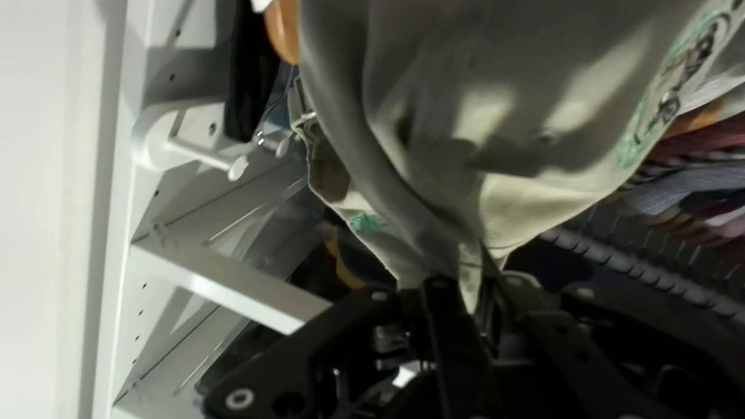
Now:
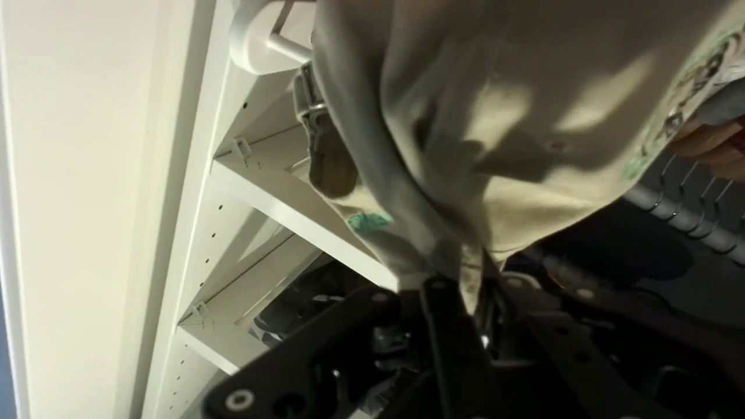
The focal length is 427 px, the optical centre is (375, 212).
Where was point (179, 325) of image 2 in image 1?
[114, 405]
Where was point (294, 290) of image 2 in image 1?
[233, 352]
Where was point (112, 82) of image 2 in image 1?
[26, 193]
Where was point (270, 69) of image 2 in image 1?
[173, 164]
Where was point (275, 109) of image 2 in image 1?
[186, 191]
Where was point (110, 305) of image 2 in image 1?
[40, 398]
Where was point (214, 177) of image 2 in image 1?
[134, 259]
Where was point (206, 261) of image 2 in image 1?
[136, 338]
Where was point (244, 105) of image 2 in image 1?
[156, 192]
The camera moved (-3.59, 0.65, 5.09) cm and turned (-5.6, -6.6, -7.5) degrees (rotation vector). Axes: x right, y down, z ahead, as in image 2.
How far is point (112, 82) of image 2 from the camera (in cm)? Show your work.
In image 1: (26, 193)
Lens distortion: small
Corrected for the turn = (26, 193) rotated by (5.6, 6.6, 7.5) degrees = (105, 115)
Parallax in y = 115 - 82 = 33 px
Pixels from centre = 115 - 212 = -97 px
Depth = (focal length · move down - pixels from centre · move ahead) / parallax = (427 · 0.65 - (-97) · 5.09) / 33 = (277.55 - (-493.73)) / 33 = 771.28 / 33 = 23.4 cm
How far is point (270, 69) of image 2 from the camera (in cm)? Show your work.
In image 1: (173, 164)
Lens distortion: small
Corrected for the turn = (173, 164) rotated by (5.6, 6.6, 7.5) degrees = (237, 102)
Parallax in x = 237 - 270 = -33 px
Pixels from centre = 237 - 375 = -138 px
Depth = (focal length · move right - pixels from centre · move ahead) / parallax = (427 · (-3.59) - (-138) · 5.09) / (-33) = (-1532.93 - (-702.42)) / (-33) = -830.51 / (-33) = 25.2 cm
